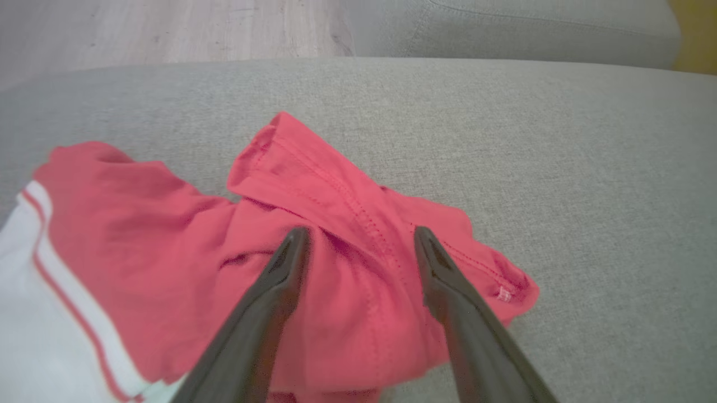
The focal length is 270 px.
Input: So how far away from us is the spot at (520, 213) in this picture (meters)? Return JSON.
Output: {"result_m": 0.188}
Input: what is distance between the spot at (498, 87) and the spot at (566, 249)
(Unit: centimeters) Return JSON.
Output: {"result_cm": 15.9}
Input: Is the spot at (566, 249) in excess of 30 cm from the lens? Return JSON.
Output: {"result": false}
